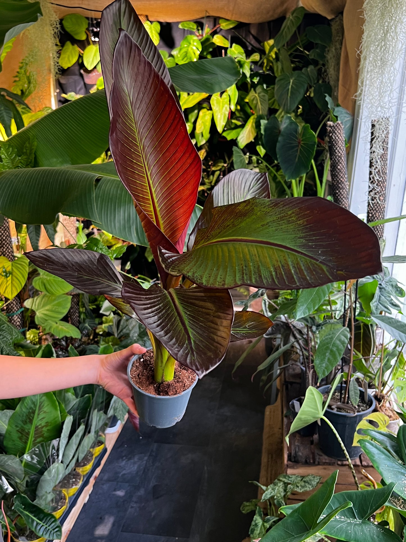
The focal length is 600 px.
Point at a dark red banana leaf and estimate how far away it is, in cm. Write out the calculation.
Location: (278, 246)
Edge pixels: (159, 252), (376, 239)
Size in pixels = √((376 - 159)² + (252 - 239)²) = 217 px
Actual size ≈ 32.5 cm
Distance from the camera = focal length × actual size / size in pixels = 600 × 32.5 / 217 = 89.9 cm
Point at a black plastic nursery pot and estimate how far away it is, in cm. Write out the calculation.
Location: (342, 429)
Edge pixels: (331, 457), (360, 387)
Size in pixels = √((360 - 331)² + (457 - 387)²) = 76 px
Actual size ≈ 25.5 cm
Distance from the camera = focal length × actual size / size in pixels = 600 × 25.5 / 76 = 201.3 cm
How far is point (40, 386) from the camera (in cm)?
142.9
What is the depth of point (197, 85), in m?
1.972
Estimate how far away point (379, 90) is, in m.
2.431
